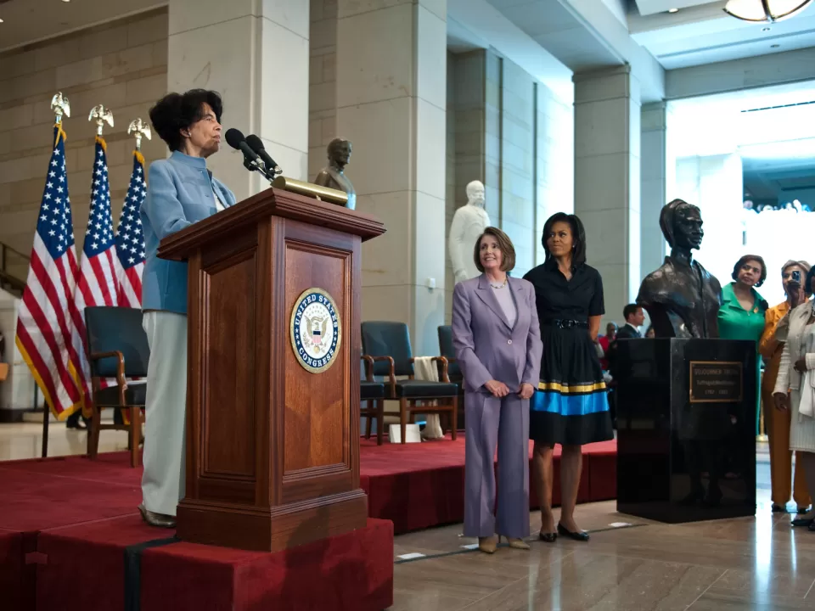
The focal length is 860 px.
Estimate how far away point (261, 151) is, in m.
2.367
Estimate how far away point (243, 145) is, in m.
2.377
